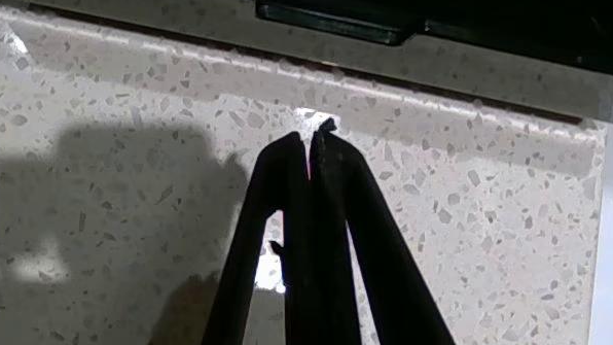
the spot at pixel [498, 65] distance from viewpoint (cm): 19.4
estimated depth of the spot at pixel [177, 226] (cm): 21.6
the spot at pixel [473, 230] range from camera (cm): 23.0
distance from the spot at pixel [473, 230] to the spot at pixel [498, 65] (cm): 6.1
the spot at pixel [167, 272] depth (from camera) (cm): 21.3
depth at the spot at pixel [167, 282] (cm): 21.3
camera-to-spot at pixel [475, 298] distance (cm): 22.7
